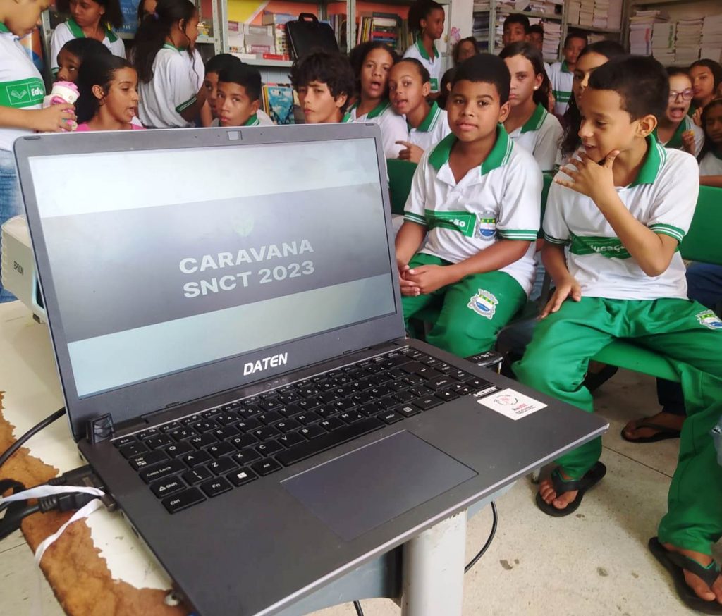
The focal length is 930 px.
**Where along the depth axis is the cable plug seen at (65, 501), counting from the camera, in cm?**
67.7

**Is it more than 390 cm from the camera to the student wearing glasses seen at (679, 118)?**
no

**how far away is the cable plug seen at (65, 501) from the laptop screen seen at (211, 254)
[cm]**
24.3

